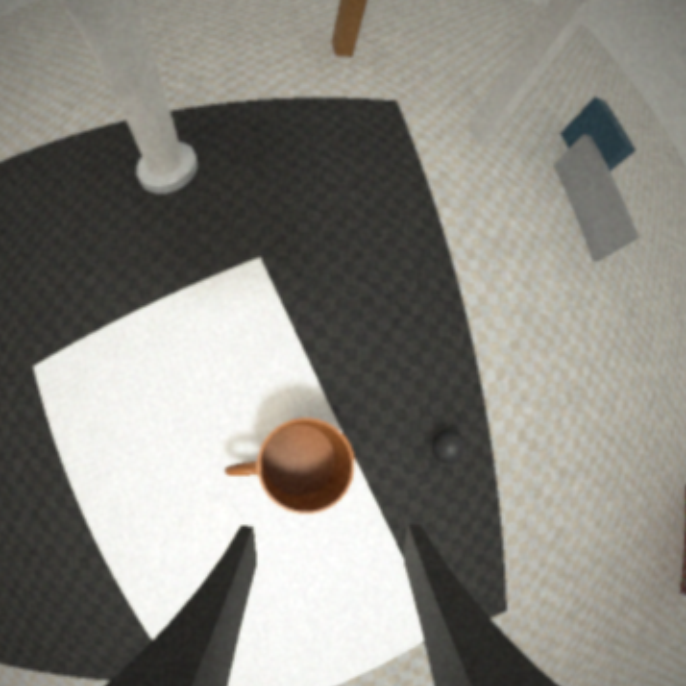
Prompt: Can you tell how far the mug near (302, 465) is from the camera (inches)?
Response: 16.6 in.

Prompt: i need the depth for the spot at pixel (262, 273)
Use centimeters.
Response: 47.5 cm.

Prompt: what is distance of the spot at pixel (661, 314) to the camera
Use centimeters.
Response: 190.0 cm.

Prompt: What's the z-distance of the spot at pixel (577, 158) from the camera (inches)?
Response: 69.5 in.

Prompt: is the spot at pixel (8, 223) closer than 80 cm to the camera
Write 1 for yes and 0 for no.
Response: 1

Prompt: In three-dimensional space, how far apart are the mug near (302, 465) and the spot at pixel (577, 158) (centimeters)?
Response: 232.3 cm.

